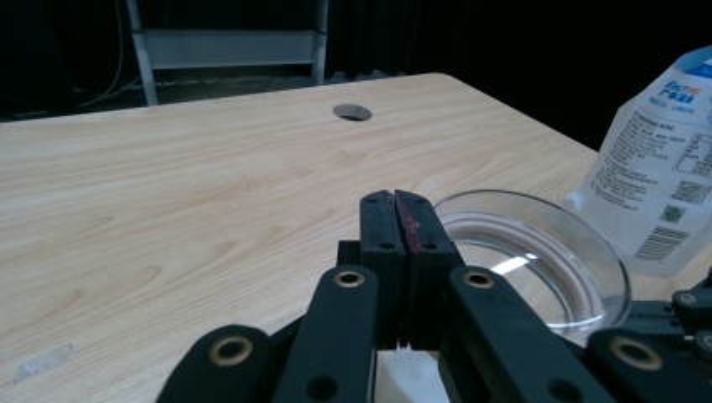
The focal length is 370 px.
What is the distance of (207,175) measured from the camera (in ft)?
1.04

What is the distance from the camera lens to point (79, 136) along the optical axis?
0.33 meters

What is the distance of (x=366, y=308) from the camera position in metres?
0.06

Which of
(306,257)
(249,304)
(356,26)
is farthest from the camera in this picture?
(356,26)

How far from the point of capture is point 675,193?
10.15 inches

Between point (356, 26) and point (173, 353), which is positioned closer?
point (173, 353)

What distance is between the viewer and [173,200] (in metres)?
0.29

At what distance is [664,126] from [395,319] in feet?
0.86

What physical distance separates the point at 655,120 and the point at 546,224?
146mm

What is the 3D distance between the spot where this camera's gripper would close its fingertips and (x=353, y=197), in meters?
0.21

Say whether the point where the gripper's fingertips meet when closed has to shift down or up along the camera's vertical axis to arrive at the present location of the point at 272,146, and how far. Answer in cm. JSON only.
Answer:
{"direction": "up", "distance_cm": 6.3}

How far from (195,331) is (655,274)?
350mm

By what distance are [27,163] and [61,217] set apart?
8.2 cm

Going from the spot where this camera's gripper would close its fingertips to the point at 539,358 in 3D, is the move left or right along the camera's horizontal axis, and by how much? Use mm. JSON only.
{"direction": "right", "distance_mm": 17}

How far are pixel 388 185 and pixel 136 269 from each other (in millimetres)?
213

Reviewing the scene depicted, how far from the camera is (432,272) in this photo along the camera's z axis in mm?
78

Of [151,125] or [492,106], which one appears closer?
[151,125]

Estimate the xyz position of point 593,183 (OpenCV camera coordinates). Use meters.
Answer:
(0.188, -0.014, 0.287)

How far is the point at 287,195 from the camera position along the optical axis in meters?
0.31

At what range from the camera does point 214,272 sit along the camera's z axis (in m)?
0.24

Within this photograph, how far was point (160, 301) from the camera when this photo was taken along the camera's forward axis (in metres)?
0.22

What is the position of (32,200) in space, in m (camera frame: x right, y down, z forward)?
(-0.237, -0.001, 0.265)

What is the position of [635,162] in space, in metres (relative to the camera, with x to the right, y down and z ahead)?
(0.197, -0.028, 0.255)

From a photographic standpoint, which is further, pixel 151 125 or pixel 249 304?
pixel 151 125

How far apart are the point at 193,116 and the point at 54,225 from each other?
18.2cm

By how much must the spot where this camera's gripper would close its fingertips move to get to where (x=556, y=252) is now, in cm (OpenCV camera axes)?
(7.8, 1.5, 4.5)

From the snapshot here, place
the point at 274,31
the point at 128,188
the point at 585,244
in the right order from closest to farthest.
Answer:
the point at 585,244, the point at 128,188, the point at 274,31
